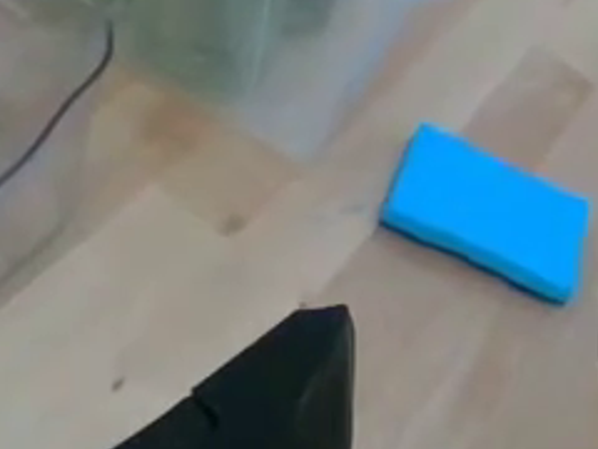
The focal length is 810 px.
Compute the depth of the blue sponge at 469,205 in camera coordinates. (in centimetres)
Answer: 40.9 centimetres.
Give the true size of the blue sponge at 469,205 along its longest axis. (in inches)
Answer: 4.0 inches.
